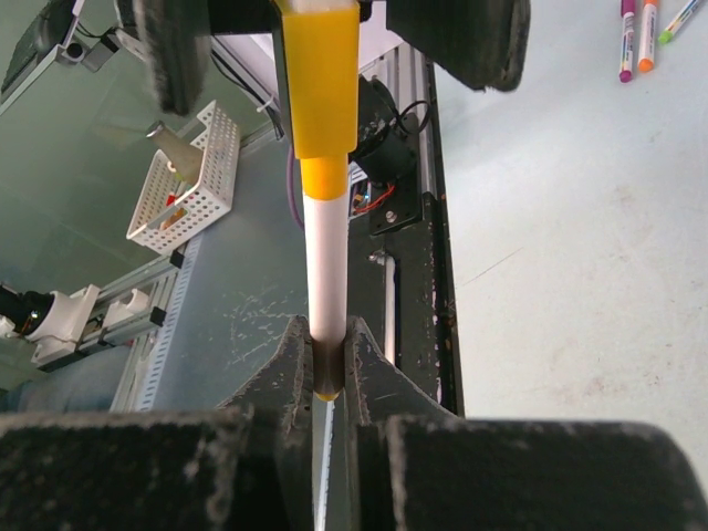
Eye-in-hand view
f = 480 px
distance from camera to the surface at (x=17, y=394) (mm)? 1084 millimeters.
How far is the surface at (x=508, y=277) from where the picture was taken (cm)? 46 centimeters.
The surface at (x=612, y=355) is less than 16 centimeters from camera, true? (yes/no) No.
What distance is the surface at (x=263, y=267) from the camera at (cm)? 71 centimeters.
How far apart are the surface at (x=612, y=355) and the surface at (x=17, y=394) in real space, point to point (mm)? 1249 millimeters.
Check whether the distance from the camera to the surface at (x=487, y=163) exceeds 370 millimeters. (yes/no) Yes.
